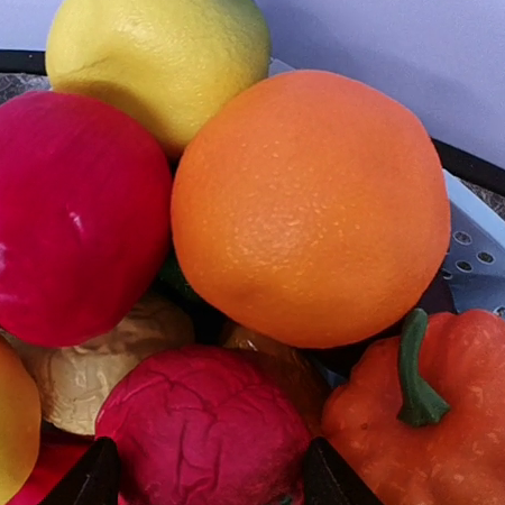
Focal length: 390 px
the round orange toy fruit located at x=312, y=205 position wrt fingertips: right: 1.9cm, up: 6.6cm and forward: 0.7cm
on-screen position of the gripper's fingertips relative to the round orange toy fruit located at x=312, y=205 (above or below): below
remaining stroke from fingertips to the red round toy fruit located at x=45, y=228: 1.3cm
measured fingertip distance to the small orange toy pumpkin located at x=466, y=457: 6.5cm
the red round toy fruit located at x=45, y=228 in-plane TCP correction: left: 3.7cm and up: 5.9cm
